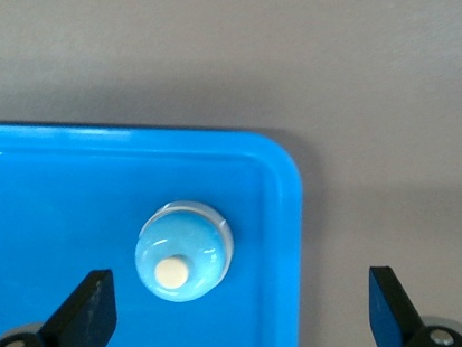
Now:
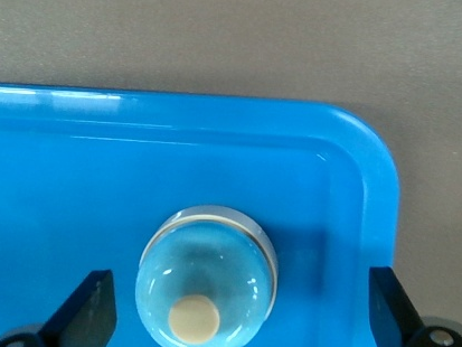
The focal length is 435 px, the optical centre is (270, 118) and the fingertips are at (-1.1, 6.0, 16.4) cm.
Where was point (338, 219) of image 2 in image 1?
[267, 207]
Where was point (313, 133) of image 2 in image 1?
[244, 152]
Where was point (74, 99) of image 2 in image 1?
[85, 134]
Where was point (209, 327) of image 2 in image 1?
[181, 277]
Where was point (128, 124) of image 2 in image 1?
[124, 149]
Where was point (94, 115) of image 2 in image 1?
[100, 144]
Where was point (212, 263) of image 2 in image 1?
[184, 237]
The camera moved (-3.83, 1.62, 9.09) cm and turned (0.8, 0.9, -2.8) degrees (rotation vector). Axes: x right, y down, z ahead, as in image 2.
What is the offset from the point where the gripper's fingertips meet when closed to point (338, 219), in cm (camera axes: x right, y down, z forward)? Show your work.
Same point in image 1: (267, 207)
Lens distortion: small
Corrected for the turn = (267, 207) rotated by (-0.8, -0.9, 2.8) degrees = (256, 213)
Parallax in x = 256 - 338 = -82 px
Pixels from centre = 256 - 270 = -14 px
Depth = (focal length × move right - pixels from centre × move ahead) / parallax = (435 × (-3.83) - (-14) × 9.09) / (-82) = (-1666.05 - (-127.26)) / (-82) = -1538.79 / (-82) = 18.8 cm
Right of the camera = (x - centre x) × depth / focal length = (338 - 270) × 18.8 / 435 = 2.9 cm
Down from the camera = (y - centre y) × depth / focal length = (219 - 118) × 18.8 / 435 = 4.4 cm
Offset = (right, down, depth) - fingertips = (2.9, 4.4, 18.8) - (-1.1, 6.0, 16.4) = (4.0, -1.6, 2.4) cm
Between the fingers? no
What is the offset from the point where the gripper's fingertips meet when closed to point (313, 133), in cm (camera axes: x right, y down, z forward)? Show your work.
Same point in image 1: (244, 152)
Lens distortion: small
Corrected for the turn = (244, 152) rotated by (-0.8, -0.9, 2.8) degrees = (235, 157)
Parallax in x = 235 - 313 = -78 px
Pixels from centre = 235 - 270 = -35 px
Depth = (focal length × move right - pixels from centre × move ahead) / parallax = (435 × (-3.83) - (-35) × 9.09) / (-78) = (-1666.05 - (-318.15)) / (-78) = -1347.9 / (-78) = 17.3 cm
Right of the camera = (x - centre x) × depth / focal length = (313 - 270) × 17.3 / 435 = 1.7 cm
Down from the camera = (y - centre y) × depth / focal length = (133 - 118) × 17.3 / 435 = 0.6 cm
Offset = (right, down, depth) - fingertips = (1.7, 0.6, 17.3) - (-1.1, 6.0, 16.4) = (2.8, -5.4, 0.9) cm
Between the fingers? no
